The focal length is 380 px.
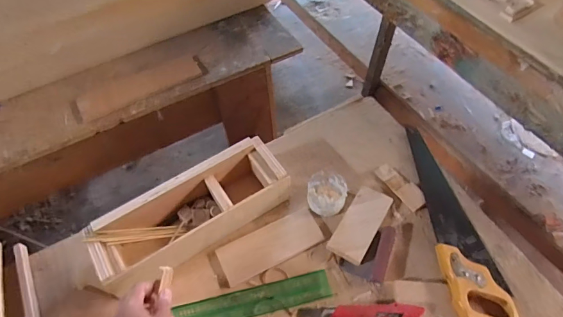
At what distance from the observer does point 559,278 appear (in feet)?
4.216

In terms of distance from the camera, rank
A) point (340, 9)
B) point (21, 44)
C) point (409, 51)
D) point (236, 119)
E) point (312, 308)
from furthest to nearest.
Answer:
point (340, 9)
point (409, 51)
point (236, 119)
point (21, 44)
point (312, 308)

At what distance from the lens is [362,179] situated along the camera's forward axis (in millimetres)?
699

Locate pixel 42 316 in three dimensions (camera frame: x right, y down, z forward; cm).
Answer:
(-35.7, 23.6, 57.5)

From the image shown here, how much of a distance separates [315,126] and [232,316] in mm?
398

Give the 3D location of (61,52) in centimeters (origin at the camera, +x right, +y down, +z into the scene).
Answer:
(-49.9, -23.9, 87.1)

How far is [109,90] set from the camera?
888mm

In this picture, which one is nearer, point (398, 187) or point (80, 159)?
point (398, 187)

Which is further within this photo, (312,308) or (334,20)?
(334,20)

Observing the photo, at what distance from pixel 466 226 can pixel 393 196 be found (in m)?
0.128

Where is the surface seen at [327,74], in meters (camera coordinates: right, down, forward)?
(0.244, -0.448, 2.043)

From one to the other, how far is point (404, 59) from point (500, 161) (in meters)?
0.713

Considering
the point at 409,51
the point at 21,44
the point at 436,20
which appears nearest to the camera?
the point at 21,44

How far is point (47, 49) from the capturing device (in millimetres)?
853

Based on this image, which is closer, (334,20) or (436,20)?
(436,20)

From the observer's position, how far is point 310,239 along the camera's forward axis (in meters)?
0.634

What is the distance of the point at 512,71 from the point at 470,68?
0.151 m

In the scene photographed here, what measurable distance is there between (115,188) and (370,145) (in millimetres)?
1218

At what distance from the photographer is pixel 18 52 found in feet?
2.707

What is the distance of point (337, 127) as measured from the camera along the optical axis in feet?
2.604

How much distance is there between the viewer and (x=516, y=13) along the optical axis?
1102 mm

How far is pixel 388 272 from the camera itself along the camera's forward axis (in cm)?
61.3

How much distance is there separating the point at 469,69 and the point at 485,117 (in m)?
0.736
